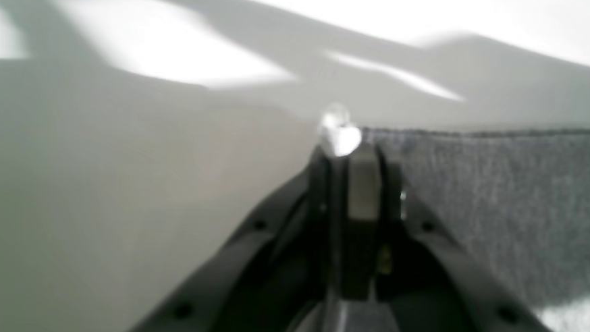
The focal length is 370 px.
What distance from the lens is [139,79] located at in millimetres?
146

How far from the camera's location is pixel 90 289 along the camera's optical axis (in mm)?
137

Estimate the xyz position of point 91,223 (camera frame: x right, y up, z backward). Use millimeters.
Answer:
(-72, -21, -140)

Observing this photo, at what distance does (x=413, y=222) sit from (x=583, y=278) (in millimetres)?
93

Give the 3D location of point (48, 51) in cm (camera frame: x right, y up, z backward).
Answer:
(-9.0, 4.2, -15.2)

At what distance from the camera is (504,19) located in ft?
0.440

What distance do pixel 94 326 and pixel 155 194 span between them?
5.1 cm

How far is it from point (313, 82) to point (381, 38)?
0.100 feet

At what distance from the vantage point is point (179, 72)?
0.475 feet

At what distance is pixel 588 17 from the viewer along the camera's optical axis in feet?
0.426

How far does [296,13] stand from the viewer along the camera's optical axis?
143mm

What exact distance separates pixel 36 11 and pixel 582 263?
0.747ft

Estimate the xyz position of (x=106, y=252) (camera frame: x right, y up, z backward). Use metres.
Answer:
(-0.066, -0.031, -0.138)

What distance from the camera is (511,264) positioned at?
0.125 meters

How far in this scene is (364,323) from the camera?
11.7cm

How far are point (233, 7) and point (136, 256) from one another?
0.319ft

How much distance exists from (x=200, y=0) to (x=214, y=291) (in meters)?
0.118

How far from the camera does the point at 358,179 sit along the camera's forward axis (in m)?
0.097
